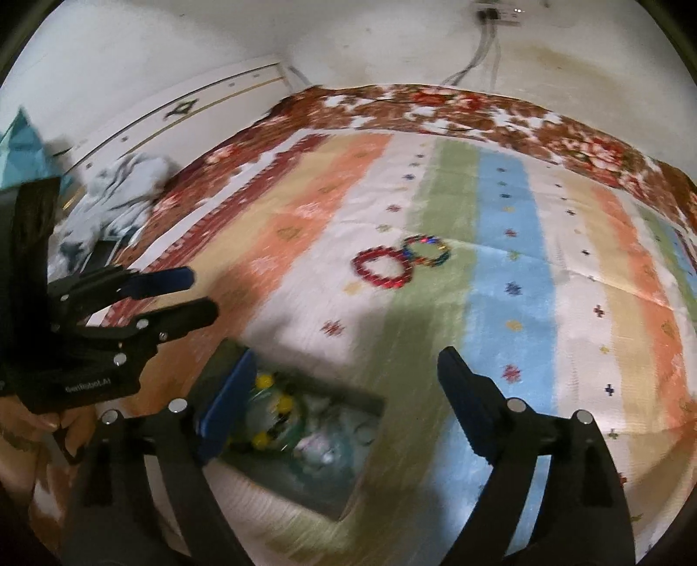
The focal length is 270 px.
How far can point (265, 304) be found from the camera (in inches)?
12.08

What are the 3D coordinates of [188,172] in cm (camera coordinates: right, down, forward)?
(-48.2, -32.9, 65.1)

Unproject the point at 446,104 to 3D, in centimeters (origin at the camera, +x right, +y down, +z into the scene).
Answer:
(35.5, -64.3, 76.7)

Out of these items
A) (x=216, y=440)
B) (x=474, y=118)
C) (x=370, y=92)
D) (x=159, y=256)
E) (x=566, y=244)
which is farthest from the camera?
(x=370, y=92)

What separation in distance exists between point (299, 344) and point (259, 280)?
0.375 feet

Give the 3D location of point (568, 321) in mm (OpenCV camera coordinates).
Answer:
(268, 49, 241)

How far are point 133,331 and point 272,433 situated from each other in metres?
0.153

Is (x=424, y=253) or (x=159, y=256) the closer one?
(x=424, y=253)

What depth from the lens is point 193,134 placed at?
28.49 inches

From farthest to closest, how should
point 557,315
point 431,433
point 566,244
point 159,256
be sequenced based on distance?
point 159,256 → point 566,244 → point 557,315 → point 431,433

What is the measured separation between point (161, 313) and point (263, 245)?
279 millimetres

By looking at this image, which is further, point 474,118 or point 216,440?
point 474,118

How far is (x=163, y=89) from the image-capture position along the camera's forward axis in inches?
22.55

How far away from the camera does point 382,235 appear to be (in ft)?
1.227

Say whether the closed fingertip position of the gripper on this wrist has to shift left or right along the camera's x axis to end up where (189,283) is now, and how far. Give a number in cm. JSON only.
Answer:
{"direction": "left", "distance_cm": 12.2}

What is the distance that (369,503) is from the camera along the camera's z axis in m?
0.160

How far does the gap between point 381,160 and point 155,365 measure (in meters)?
0.559

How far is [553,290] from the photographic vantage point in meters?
0.274

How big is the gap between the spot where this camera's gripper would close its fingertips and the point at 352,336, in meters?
0.146

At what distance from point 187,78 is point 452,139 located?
948 mm

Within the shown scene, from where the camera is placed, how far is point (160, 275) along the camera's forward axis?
15.8 cm

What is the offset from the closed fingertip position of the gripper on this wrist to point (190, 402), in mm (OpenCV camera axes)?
(-52, 2, -61)

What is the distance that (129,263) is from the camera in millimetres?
380

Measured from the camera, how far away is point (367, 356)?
25.8 cm

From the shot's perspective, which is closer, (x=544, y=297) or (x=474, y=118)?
(x=544, y=297)

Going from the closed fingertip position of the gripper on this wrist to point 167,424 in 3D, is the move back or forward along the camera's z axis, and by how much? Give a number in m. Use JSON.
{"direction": "back", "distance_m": 0.071}

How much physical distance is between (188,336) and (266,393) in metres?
0.135
